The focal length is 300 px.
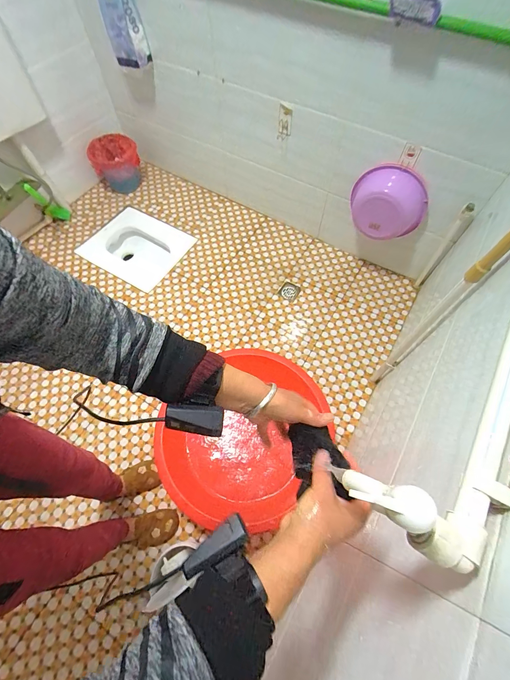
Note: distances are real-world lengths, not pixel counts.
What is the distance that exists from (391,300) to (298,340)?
19.67 inches

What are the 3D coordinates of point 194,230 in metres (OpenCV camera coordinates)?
(-0.333, -0.605, 1.656)

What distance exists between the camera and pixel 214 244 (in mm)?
1628

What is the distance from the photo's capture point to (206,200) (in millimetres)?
1767

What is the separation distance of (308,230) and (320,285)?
0.332 m

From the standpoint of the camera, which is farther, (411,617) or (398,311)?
(398,311)

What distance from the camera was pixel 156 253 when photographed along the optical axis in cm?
171.3

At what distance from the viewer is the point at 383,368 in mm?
1260

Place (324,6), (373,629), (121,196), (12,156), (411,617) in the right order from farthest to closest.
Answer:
(121,196), (12,156), (324,6), (373,629), (411,617)

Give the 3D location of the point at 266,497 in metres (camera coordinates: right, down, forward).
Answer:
(0.041, 0.552, 1.047)

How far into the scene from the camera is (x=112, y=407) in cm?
121.6

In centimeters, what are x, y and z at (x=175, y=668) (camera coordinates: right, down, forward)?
(-5.8, 24.1, 21.9)

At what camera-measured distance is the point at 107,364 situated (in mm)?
333

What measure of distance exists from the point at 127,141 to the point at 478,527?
2.101 metres

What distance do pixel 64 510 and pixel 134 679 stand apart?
3.480 ft

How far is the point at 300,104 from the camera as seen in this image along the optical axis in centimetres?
116.9

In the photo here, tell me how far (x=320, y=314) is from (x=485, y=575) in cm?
120.3

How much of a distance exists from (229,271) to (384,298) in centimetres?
78.0

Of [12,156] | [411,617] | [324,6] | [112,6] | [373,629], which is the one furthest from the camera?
[12,156]

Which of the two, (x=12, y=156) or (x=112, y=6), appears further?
(x=12, y=156)

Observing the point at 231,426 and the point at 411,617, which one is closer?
the point at 411,617

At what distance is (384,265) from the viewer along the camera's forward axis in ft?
4.913

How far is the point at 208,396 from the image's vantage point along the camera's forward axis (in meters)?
0.374
